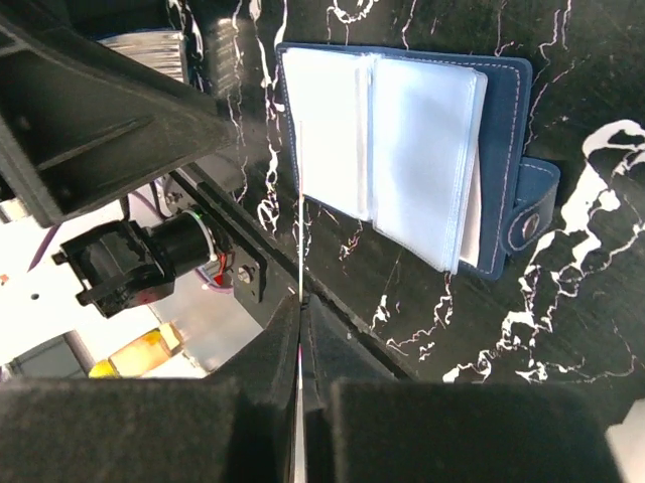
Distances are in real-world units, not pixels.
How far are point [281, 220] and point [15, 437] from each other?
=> 13.3 inches
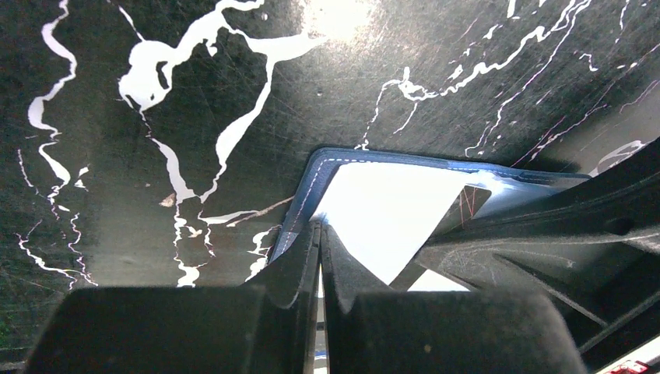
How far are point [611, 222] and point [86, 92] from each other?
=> 7.0 inches
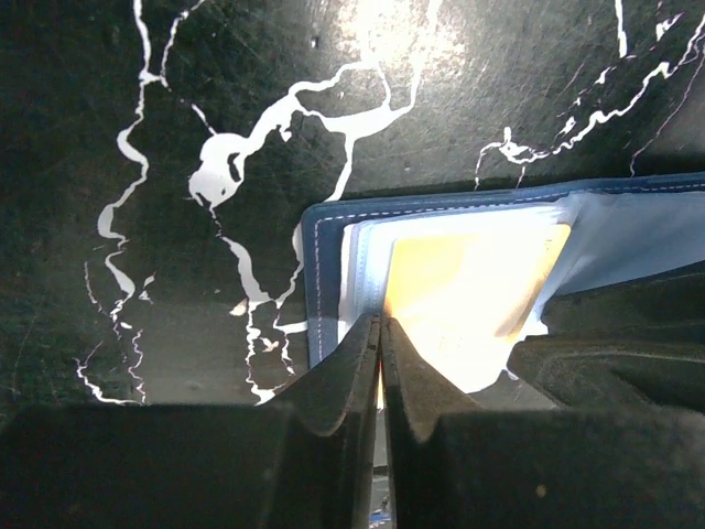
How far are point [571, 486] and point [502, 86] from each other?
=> 3.9 inches
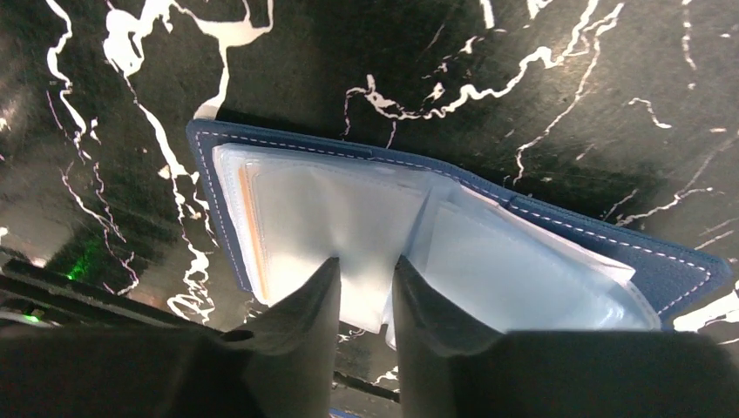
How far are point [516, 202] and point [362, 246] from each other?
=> 2.2 inches
